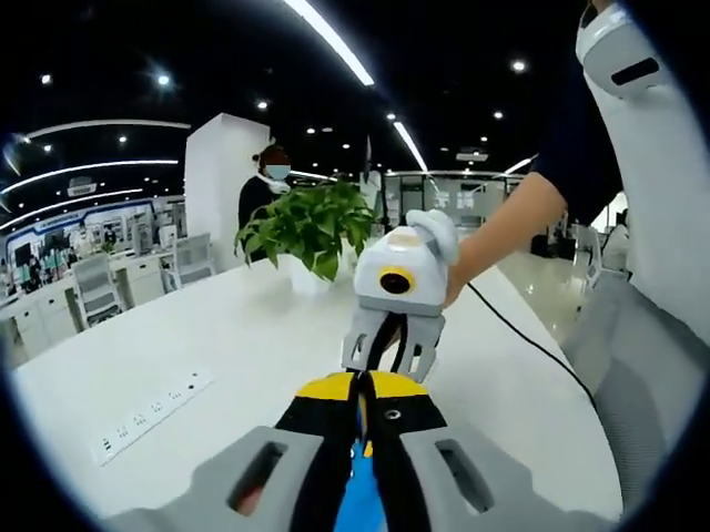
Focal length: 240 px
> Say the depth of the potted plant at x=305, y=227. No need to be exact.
0.6 m.
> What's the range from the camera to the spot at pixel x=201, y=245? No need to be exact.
2.1 m.
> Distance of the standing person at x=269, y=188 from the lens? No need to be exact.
1.4 m.
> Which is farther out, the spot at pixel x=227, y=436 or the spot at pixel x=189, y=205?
The spot at pixel x=189, y=205.
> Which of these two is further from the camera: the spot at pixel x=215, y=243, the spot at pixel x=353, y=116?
The spot at pixel x=353, y=116.
